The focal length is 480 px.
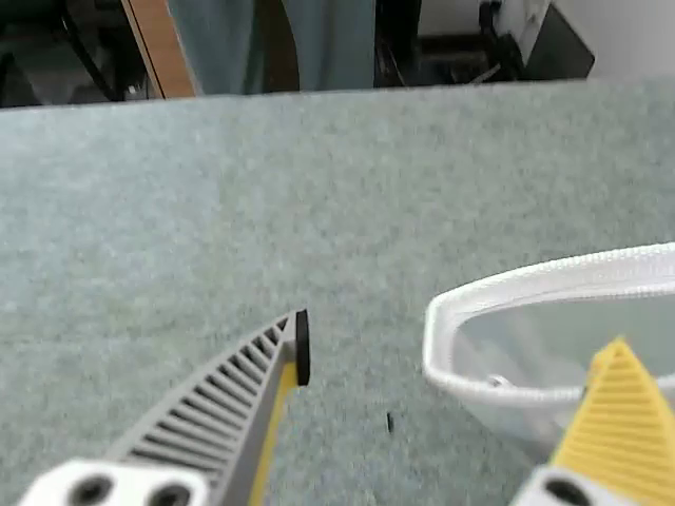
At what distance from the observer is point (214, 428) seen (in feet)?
0.290

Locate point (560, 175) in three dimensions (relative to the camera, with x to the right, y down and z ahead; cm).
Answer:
(22.0, -6.9, 45.2)

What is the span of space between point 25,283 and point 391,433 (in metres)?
0.321

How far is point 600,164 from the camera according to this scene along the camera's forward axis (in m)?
0.458

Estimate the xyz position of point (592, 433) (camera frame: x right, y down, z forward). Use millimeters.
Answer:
(52, 36, 93)

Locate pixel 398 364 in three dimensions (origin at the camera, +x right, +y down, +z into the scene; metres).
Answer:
(0.053, 0.085, 0.355)

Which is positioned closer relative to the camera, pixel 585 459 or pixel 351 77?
pixel 585 459

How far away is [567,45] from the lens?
47.01 inches

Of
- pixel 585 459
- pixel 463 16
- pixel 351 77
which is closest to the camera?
pixel 585 459

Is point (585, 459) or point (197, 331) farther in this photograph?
point (197, 331)

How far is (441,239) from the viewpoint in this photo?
1.364ft

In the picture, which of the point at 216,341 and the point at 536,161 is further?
the point at 536,161

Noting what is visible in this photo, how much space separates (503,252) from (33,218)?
0.423 meters

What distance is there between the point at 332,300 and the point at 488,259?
137 millimetres

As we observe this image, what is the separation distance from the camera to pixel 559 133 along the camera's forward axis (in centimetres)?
48.3

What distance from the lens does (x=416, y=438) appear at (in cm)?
32.5

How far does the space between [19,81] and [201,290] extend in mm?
1859

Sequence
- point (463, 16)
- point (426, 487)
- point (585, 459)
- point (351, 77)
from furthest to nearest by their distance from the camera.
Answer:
point (463, 16) > point (351, 77) > point (426, 487) > point (585, 459)

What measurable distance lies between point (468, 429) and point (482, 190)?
0.219 metres

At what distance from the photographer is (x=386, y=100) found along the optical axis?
0.519 m

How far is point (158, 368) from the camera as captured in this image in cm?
35.7

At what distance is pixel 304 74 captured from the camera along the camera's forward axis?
1.027m

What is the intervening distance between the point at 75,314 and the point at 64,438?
0.097 metres
